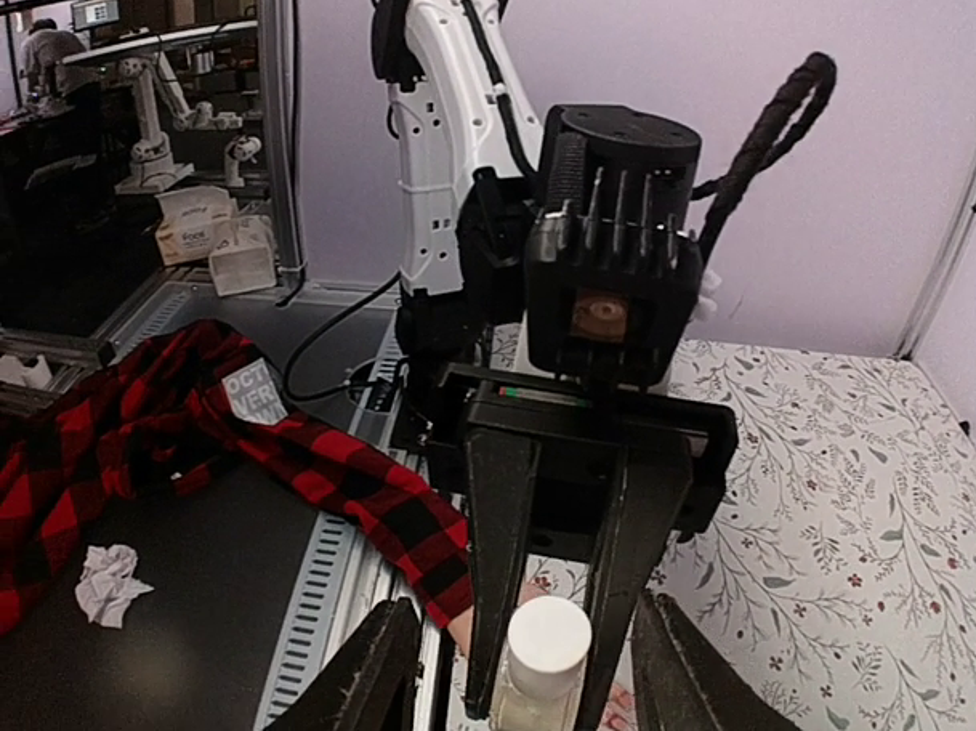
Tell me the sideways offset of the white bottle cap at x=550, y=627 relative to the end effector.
My estimate is 0.2 in right.
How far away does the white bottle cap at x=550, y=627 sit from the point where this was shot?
Roughly 3.6 in from the viewpoint.
